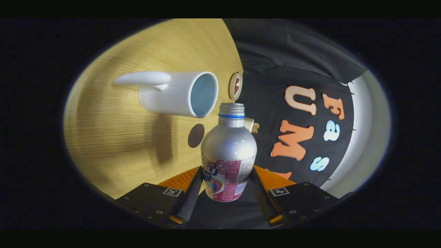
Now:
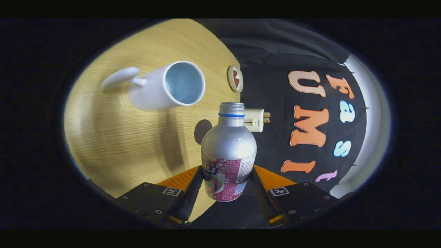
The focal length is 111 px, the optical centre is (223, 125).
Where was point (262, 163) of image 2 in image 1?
hidden
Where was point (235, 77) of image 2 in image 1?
[236, 84]
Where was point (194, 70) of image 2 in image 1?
[212, 80]
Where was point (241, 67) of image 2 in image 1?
[243, 75]
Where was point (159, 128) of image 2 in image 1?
[159, 130]
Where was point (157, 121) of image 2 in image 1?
[159, 123]
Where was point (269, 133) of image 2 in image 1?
hidden
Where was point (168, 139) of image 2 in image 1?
[165, 140]
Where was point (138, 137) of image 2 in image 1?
[139, 138]
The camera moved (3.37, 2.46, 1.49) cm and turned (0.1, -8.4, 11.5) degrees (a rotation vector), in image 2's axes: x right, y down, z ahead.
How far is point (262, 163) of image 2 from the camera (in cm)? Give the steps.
Match in image 1: hidden, so can't triangulate
Depth by eye ≈ 74.8 cm
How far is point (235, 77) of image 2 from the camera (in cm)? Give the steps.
Match in image 1: (236, 84)
Lens distortion: too large to triangulate
Depth by eye ≈ 60.9 cm
